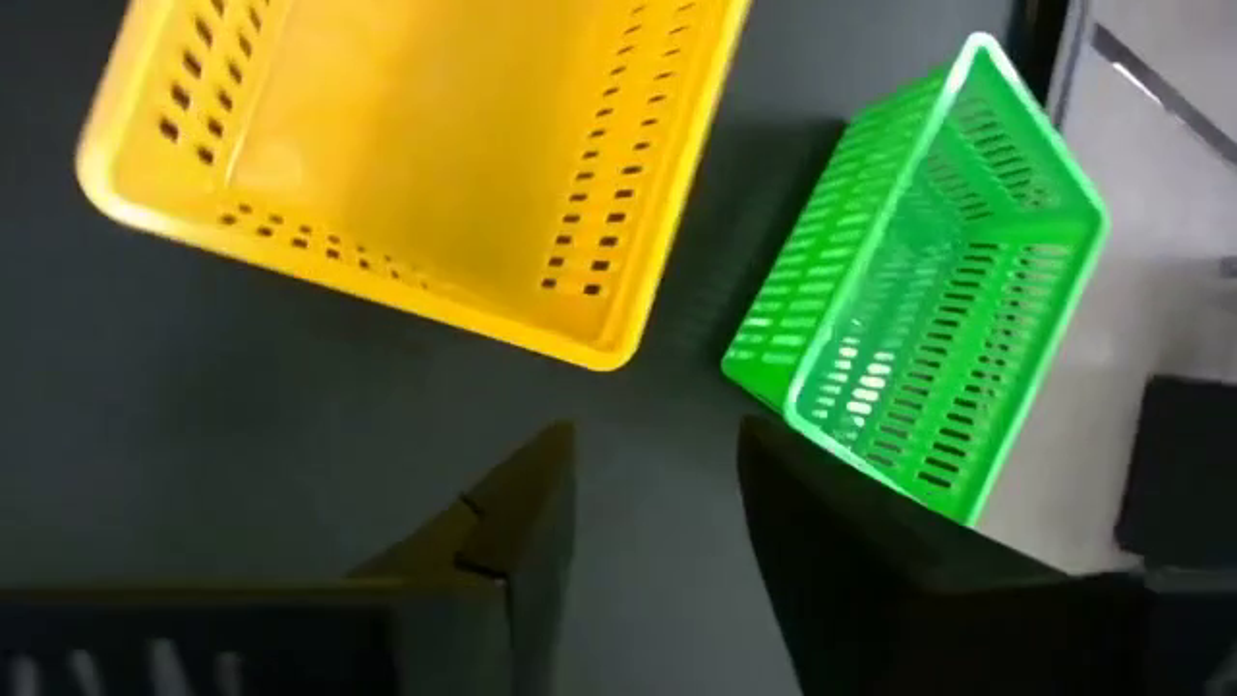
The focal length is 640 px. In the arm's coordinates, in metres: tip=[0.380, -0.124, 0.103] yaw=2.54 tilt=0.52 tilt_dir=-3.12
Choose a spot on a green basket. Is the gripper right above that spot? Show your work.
Green basket: at (903, 327)
Going straight down, the gripper lands at: (504, 383)
Gap right in the image ≈ 0.189 m
Gap up in the image ≈ 0.017 m
Image right, in the arm's axes = (cos(yaw), sin(yaw)) = (cos(2.54), sin(2.54)) = (-0.824, 0.566)
Image up, in the arm's axes = (-sin(yaw), cos(yaw)) = (-0.566, -0.824)
Move = gap right × image right + gap up × image up = 0.189 × (-0.824, 0.566) + 0.017 × (-0.566, -0.824) = (-0.165, 0.093) m
Target = tip + move = (0.380, -0.124) + (-0.165, 0.093) = (0.215, -0.031) m
Distance to move = √((-0.165)² + 0.093²) = 0.189 m
Lined up (within 0.02 m)? 0.189 ≥ 0.02, so no
